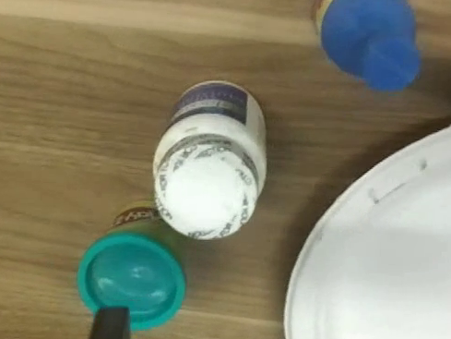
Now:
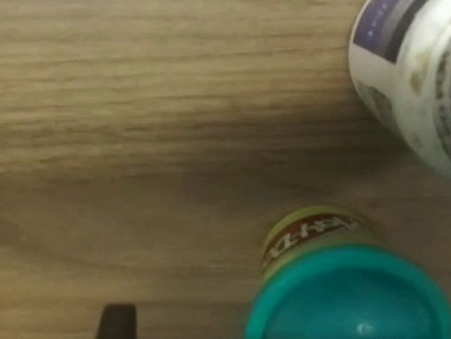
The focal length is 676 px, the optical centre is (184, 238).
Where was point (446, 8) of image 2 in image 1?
[171, 137]
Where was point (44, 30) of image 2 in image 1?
[0, 76]
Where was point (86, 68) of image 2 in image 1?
[22, 102]
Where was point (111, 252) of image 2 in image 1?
[27, 206]
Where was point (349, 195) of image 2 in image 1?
hidden
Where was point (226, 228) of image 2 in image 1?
[95, 204]
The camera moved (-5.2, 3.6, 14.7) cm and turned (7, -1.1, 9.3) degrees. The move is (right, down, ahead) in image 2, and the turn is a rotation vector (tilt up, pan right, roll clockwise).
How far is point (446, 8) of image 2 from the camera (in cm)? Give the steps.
In image 1: (171, 137)
Lens distortion: small
Corrected for the turn = (171, 137) rotated by (-7, 1.1, -9.3) degrees = (175, 222)
Disparity in x = 175 - 446 = -271 px
Pixels from centre = 175 - 184 = -9 px
Depth = (focal length × move right - pixels from centre × move ahead) / disparity = (676 × (-5.2) - (-9) × 14.7) / (-271) = (-3515.2 - (-132.3)) / (-271) = -3382.9 / (-271) = 12.5 cm
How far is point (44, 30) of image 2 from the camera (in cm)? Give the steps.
In image 1: (0, 76)
Lens distortion: small
Corrected for the turn = (0, 76) rotated by (-7, 1.1, -9.3) degrees = (1, 191)
Disparity in y = 191 - 30 = 161 px
Pixels from centre = 191 - 238 = -47 px
Depth = (focal length × move down - pixels from centre × move ahead) / disparity = (676 × 3.6 - (-47) × 14.7) / 161 = (2433.6 - (-690.9)) / 161 = 3124.5 / 161 = 19.4 cm
